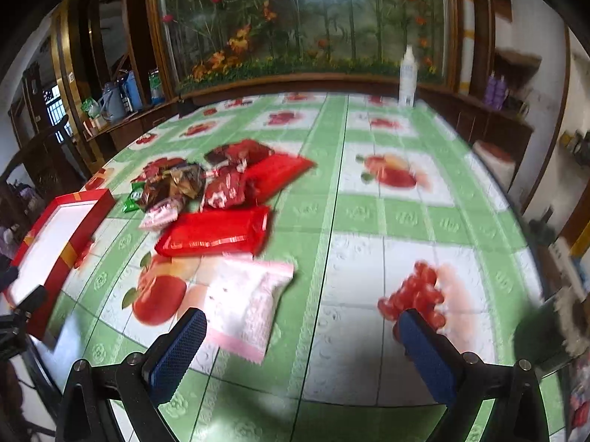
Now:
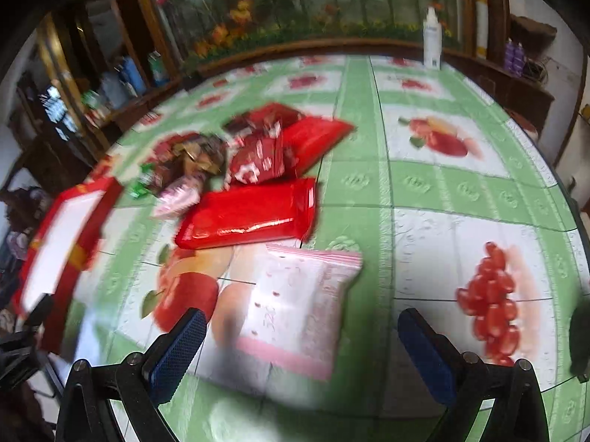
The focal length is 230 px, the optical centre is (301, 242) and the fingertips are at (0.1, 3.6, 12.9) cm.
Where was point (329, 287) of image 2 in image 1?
[266, 288]
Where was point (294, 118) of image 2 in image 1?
[265, 154]
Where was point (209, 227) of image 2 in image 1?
[183, 240]
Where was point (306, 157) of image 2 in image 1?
[267, 189]
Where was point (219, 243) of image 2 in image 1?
[190, 253]
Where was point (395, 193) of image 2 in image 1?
[336, 219]
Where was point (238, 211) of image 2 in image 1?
[206, 229]
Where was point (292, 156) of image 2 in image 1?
[254, 188]
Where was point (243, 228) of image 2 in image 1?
[209, 243]
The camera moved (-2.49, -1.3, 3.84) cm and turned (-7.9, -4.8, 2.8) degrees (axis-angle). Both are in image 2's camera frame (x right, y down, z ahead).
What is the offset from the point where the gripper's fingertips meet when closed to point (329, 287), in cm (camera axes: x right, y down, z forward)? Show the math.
Match in image 1: (266, 288)
Lens distortion: small
Corrected for the turn = (266, 288) rotated by (7.9, 4.8, -2.8) degrees = (287, 257)
Parallax in x = 287 − 329 = -42 px
Pixels from centre = 287 − 301 = -14 px
Depth = (focal length × move right − pixels from centre × move ahead) ÷ parallax = (230 × (-2.49) − (-14) × 3.84) ÷ (-42) = (-572.7 − (-53.76)) ÷ (-42) = -518.94 ÷ (-42) = 12.4 cm
Right of the camera = (x − centre x) × depth ÷ focal length = (329 − 301) × 12.4 ÷ 230 = 1.5 cm
Down from the camera = (y − centre y) × depth ÷ focal length = (287 − 242) × 12.4 ÷ 230 = 2.4 cm
From the fingertips = (right, down, depth) − fingertips = (1.5, 2.4, 12.4) − (0.1, 3.6, 12.9) = (1.4, -1.2, -0.5) cm
Between the fingers? maybe
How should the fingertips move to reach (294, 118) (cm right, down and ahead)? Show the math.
Match in image 1: (265, 154)
Lens distortion: too large to triangulate
Depth ≈ 24.1 cm
Right of the camera ≈ -0.8 cm
Down from the camera ≈ -14.6 cm
From the fingertips = (right, down, depth) − fingertips = (-0.8, -14.6, 24.1) − (0.1, 3.6, 12.9) = (-0.9, -18.2, 11.2) cm
Between the fingers? no
